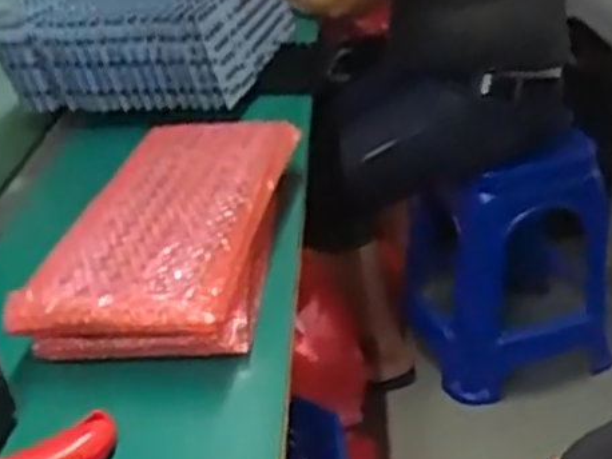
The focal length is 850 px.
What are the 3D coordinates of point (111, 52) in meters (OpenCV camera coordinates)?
(-0.242, -0.220, 1.070)

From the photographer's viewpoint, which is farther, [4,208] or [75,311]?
[4,208]

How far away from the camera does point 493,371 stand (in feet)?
5.445

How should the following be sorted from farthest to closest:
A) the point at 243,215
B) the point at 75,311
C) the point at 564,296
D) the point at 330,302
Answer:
the point at 564,296 > the point at 330,302 > the point at 243,215 > the point at 75,311

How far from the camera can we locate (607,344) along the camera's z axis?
1742 mm

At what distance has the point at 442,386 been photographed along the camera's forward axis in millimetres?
1701

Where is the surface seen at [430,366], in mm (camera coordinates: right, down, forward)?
(253, 278, 1728)

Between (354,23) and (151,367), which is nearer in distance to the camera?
(151,367)

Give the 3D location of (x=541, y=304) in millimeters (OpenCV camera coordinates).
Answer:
(488, 157, 1776)

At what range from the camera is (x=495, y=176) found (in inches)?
60.22

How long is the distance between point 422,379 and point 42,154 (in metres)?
0.972

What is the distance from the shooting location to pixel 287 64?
1.204 metres

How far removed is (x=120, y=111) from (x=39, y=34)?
140 mm

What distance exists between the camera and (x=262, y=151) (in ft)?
2.755

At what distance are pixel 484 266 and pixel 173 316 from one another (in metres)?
1.089

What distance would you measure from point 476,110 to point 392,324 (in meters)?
0.479

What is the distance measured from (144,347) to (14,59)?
617 millimetres

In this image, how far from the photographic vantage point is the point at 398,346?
1.736m

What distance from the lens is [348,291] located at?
165.9 cm

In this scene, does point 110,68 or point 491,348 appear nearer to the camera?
point 110,68

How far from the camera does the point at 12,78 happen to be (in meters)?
1.106

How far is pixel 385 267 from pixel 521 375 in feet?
1.102

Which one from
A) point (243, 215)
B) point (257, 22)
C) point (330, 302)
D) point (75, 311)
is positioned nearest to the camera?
point (75, 311)
